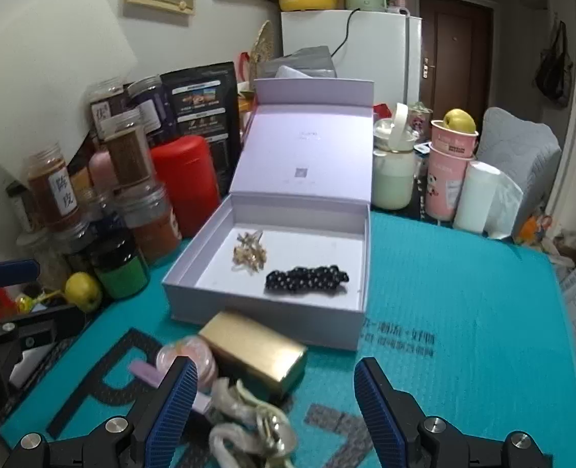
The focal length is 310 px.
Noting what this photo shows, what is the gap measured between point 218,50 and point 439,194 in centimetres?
73.9

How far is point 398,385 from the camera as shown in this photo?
0.271 meters

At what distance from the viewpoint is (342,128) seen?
1.740ft

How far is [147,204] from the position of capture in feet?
1.315

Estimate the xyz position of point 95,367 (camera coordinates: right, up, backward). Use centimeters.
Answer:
(-22.2, -14.7, -28.8)

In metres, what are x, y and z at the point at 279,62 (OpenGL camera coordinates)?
(-0.016, 0.438, -0.712)

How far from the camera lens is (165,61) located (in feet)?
2.065

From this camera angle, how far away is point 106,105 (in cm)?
39.8

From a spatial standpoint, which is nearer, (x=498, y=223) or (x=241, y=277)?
(x=241, y=277)

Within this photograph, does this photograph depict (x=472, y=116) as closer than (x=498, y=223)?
No

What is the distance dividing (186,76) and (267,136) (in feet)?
0.613

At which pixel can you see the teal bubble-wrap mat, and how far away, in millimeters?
[461, 297], 365 millimeters

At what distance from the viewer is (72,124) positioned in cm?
37.6

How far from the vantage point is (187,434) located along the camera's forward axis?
23.2cm

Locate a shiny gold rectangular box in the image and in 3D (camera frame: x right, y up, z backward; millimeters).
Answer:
(253, 354), at (-31, -108, -268)

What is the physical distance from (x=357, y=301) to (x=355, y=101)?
15.11 inches

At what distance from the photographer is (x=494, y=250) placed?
0.441m

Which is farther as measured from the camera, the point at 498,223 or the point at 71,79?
the point at 498,223

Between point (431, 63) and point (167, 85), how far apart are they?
3654 millimetres
